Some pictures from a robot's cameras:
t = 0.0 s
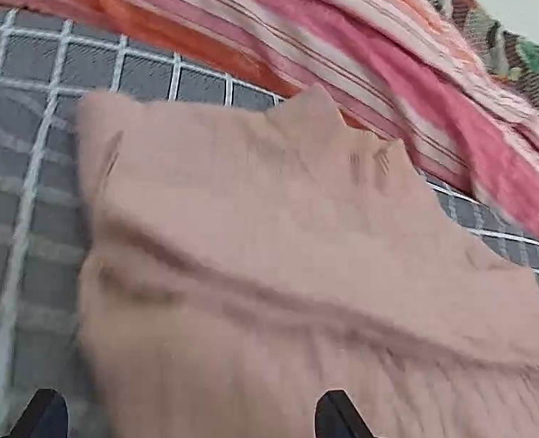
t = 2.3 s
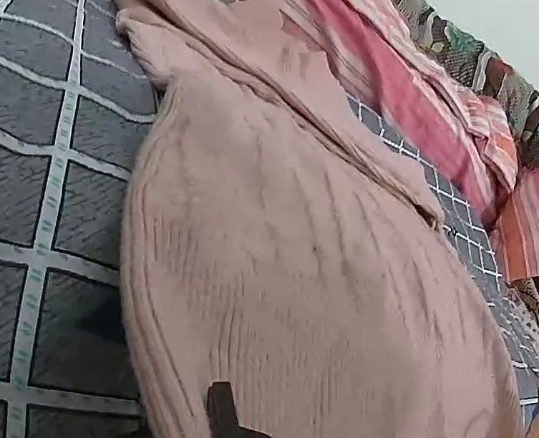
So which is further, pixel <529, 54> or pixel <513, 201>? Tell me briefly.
Probably pixel <529, 54>.

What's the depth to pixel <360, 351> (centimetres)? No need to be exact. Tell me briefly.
Depth: 19 cm.

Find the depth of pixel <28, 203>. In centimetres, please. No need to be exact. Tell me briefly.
Roughly 12 cm.

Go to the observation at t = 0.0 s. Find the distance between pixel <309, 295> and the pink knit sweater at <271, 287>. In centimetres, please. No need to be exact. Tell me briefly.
Just about 2 cm.

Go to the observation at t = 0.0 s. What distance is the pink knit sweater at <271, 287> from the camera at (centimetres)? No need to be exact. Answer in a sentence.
Its depth is about 18 cm.

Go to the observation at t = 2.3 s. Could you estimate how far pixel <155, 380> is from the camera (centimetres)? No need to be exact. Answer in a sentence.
It's 10 cm away.

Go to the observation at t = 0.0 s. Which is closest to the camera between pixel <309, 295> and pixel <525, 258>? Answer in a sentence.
Pixel <309, 295> is nearer the lens.

